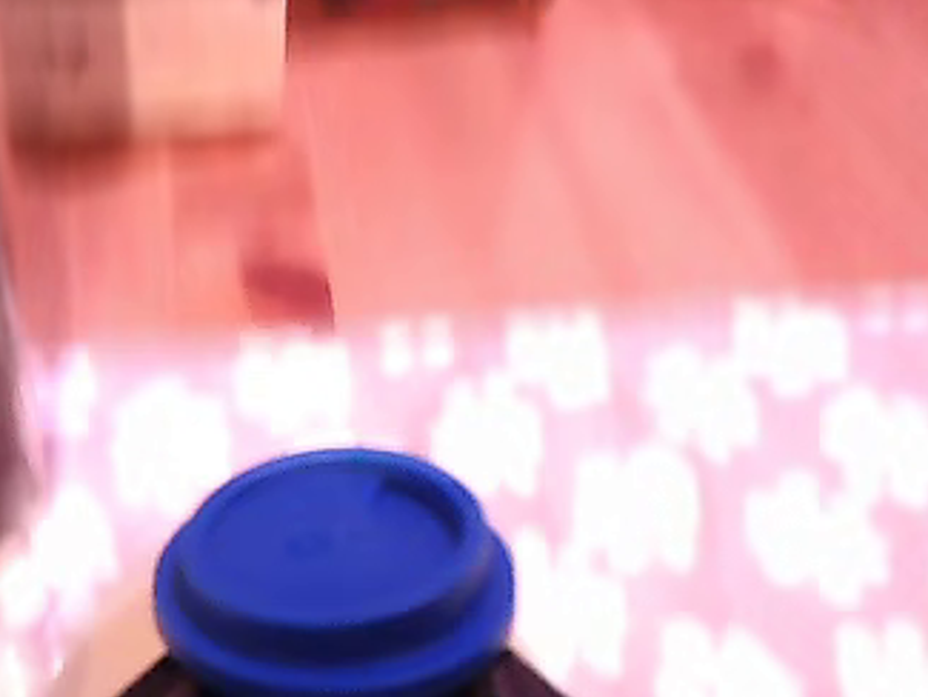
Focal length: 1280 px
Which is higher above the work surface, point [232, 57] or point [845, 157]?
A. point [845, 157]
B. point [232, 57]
B. point [232, 57]
